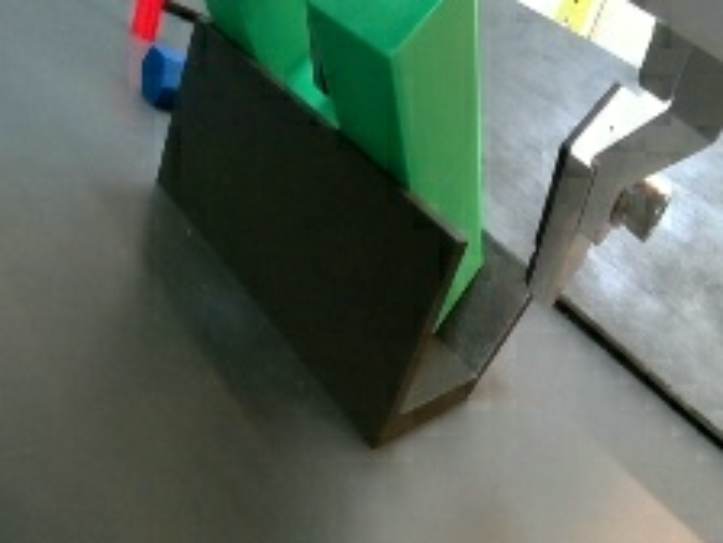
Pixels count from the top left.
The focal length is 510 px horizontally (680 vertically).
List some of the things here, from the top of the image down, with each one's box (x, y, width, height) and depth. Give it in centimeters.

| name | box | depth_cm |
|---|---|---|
| black holder | [158, 23, 371, 423] | 14.3 |
| blue block | [142, 45, 45, 65] | 24.4 |

